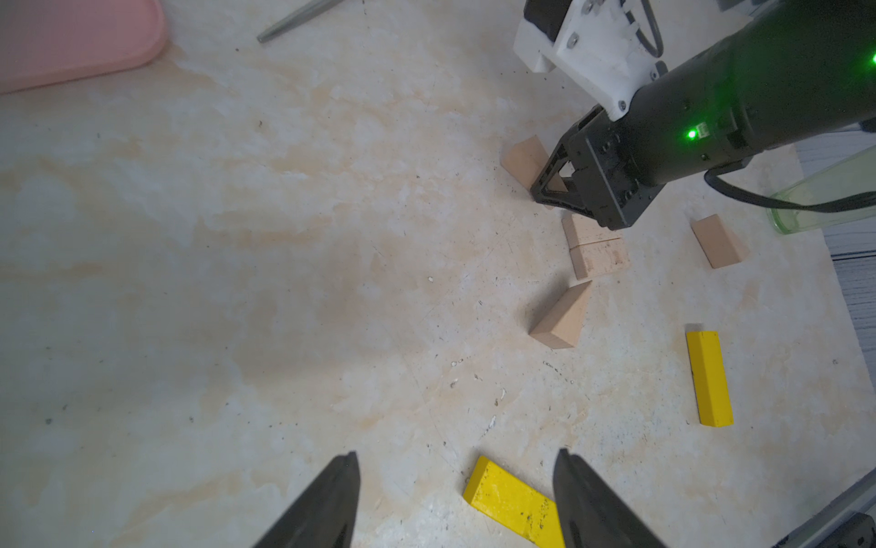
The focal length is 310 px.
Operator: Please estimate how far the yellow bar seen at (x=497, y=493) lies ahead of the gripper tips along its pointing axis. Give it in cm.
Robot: 6.7 centimetres
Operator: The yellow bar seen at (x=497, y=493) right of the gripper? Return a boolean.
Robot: true
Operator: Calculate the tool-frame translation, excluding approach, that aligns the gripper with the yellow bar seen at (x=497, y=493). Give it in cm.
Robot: right 3.6 centimetres, down 12.9 centimetres
